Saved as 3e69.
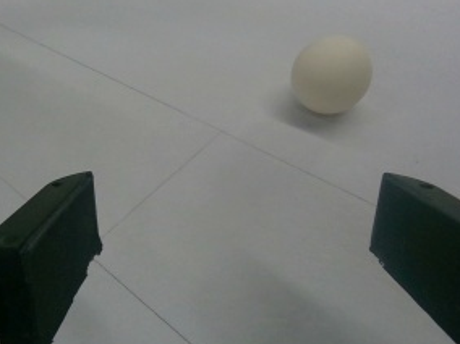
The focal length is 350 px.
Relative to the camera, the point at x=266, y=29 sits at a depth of 266 millimetres.
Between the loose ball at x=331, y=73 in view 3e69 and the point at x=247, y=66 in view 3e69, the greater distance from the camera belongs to the point at x=247, y=66 in view 3e69.
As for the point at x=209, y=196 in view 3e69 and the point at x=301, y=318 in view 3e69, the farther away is the point at x=209, y=196 in view 3e69.
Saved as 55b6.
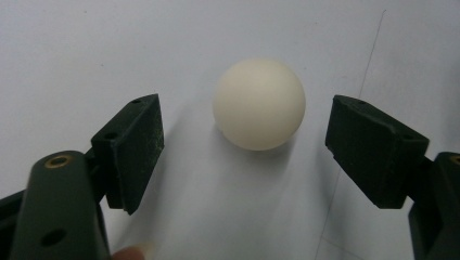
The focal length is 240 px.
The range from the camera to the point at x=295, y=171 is 114 millimetres.
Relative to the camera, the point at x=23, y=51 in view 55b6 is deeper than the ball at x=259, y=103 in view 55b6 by 40 millimetres.
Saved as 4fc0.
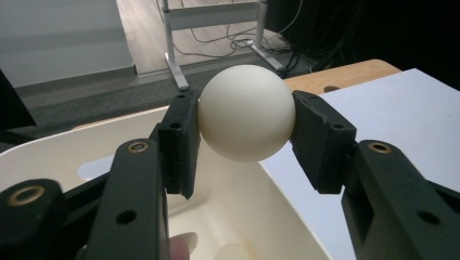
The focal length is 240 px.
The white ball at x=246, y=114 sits 99 millimetres from the camera.
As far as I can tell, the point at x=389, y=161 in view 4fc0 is 70 millimetres from the camera.
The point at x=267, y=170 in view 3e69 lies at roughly 171 millimetres from the camera.
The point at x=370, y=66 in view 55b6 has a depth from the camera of 157 millimetres.
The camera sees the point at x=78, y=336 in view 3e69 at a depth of 117 millimetres.
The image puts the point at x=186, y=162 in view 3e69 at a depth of 174 millimetres.
